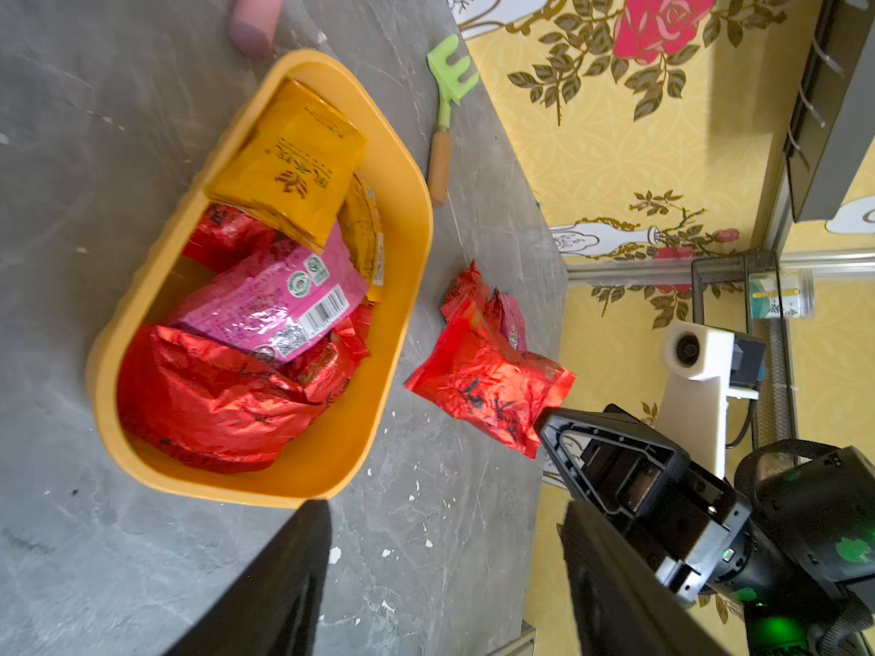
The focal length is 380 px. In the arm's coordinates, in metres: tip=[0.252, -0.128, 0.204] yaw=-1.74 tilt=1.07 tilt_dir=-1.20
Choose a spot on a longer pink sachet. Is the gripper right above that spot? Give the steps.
Longer pink sachet: pixel (278, 302)
Spot straight below the gripper: (173, 425)
Error right in the picture ≈ 0.045 m
Error up in the picture ≈ 0.054 m
Picture right, in the arm's axes = (cos(yaw), sin(yaw)) = (cos(-1.74), sin(-1.74)) = (-0.168, -0.986)
Picture up, in the arm's axes = (-sin(yaw), cos(yaw)) = (0.986, -0.168)
Move = error right × picture right + error up × picture up = 0.045 × (-0.168, -0.986) + 0.054 × (0.986, -0.168) = (0.046, -0.053) m
New position = tip + move = (0.252, -0.128) + (0.046, -0.053) = (0.298, -0.181) m
Distance to move = √(0.046² + (-0.053)²) = 0.070 m
Lined up (within 0.02 m)? 0.070 ≥ 0.02, so no
